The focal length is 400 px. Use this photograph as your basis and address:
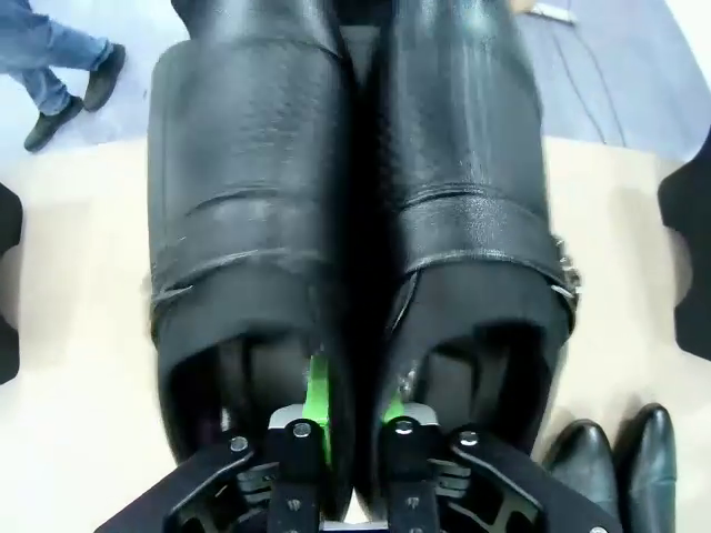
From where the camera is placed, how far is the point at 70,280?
27.9 centimetres

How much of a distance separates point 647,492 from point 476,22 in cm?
35.0

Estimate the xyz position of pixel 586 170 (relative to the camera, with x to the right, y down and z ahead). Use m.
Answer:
(0.211, -0.094, 0.319)

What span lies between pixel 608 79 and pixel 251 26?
1.77m

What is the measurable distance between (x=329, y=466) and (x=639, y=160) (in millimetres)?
408

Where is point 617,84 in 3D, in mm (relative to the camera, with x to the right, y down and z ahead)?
(1117, -800, 1325)

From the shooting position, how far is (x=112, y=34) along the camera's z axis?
51.18 inches

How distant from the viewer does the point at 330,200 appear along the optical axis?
0.433 feet

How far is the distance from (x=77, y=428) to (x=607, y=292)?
18.19 inches

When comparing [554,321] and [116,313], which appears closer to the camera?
[554,321]

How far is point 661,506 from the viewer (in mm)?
217

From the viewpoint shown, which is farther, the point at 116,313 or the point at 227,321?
the point at 116,313

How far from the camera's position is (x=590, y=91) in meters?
1.31

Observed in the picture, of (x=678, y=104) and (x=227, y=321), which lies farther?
(x=678, y=104)

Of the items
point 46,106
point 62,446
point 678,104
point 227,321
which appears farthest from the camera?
point 678,104

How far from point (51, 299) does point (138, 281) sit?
92mm

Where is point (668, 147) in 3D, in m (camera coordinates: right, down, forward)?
(1.345, -0.539, 1.294)

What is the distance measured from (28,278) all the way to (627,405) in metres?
0.54

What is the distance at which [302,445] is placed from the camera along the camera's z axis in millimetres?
94

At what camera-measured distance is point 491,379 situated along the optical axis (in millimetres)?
123

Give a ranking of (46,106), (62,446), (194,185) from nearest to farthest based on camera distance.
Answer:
1. (194,185)
2. (62,446)
3. (46,106)

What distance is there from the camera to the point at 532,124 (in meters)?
0.14

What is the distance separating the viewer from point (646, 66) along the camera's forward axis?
136.6 cm
